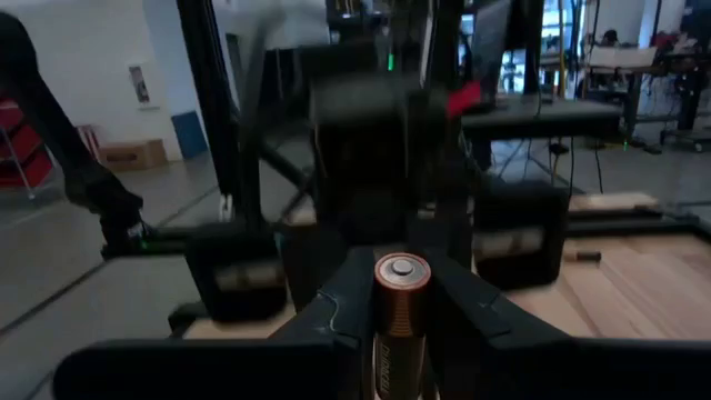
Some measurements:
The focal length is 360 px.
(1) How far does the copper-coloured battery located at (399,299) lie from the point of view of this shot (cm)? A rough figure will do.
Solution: 8
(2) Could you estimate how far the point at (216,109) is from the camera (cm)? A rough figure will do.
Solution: 54
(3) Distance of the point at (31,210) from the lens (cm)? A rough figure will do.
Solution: 370
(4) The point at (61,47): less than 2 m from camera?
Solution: no
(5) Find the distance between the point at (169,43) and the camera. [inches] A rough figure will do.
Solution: 182
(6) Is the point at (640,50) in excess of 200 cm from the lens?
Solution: yes
